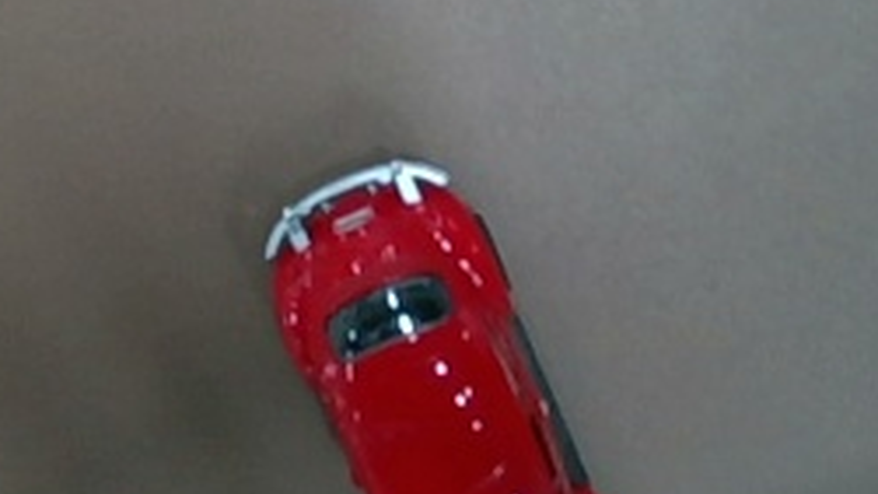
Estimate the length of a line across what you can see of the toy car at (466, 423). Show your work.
True size ≈ 4.2 cm
Edges: (350, 472), (548, 390)
Apparent size = √((548 - 350)² + (472 - 390)²) = 214 px
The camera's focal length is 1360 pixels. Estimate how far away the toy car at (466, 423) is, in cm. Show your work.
Depth = focal length × true size / apparent size = 1360 × 4.2 / 214 = 26.7 cm
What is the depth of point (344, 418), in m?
0.26
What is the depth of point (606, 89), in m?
0.28
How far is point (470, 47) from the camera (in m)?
0.28
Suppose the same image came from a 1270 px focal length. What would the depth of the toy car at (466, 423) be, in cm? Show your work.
Depth = focal length × true size / apparent size = 1270 × 4.2 / 214 = 24.9 cm
